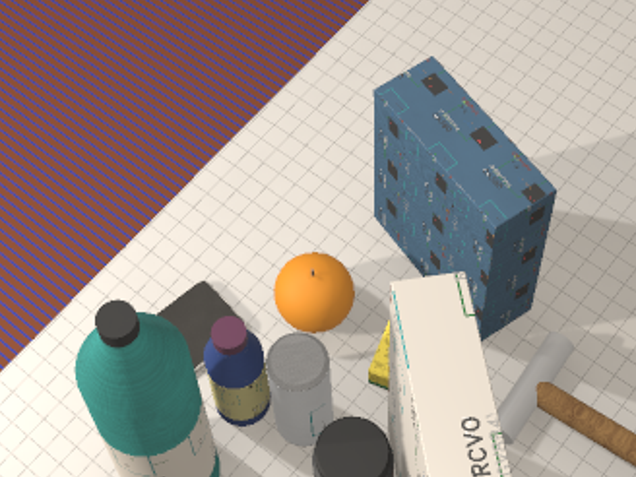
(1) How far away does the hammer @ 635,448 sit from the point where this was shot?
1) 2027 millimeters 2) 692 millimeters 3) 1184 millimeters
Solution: 3) 1184 millimeters
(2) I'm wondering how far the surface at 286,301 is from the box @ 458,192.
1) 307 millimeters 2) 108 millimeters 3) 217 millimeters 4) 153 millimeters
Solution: 3) 217 millimeters
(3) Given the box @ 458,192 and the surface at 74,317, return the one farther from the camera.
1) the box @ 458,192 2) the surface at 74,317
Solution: 2) the surface at 74,317
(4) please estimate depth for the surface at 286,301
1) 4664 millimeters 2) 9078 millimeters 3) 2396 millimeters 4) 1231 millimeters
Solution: 4) 1231 millimeters
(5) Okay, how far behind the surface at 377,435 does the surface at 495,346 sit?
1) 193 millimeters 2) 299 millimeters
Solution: 1) 193 millimeters
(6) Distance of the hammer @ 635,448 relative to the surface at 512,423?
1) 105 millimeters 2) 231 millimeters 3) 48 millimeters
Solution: 1) 105 millimeters
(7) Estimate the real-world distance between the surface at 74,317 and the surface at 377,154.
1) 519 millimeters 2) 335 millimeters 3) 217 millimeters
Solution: 2) 335 millimeters
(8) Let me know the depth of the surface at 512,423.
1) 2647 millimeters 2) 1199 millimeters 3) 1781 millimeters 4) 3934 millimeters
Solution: 2) 1199 millimeters
